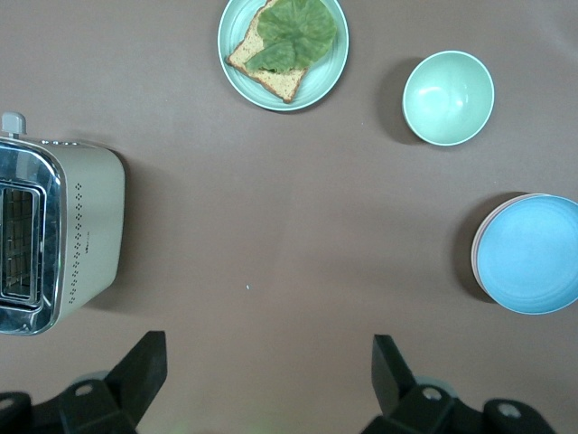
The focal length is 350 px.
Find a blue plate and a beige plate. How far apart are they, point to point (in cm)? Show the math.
Blue plate: at (530, 254), depth ≈ 59.0 cm
Beige plate: at (472, 258), depth ≈ 58.4 cm
Gap across the image ≈ 10.3 cm
Depth gap = 59.0 - 58.4 = 0.6 cm
Distance = sqrt(gap across the image^2 + depth gap^2) = sqrt(10.3^2 + 0.6^2) = 10.3 cm
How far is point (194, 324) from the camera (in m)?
0.633
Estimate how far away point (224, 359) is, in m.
0.644
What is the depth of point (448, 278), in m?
0.613
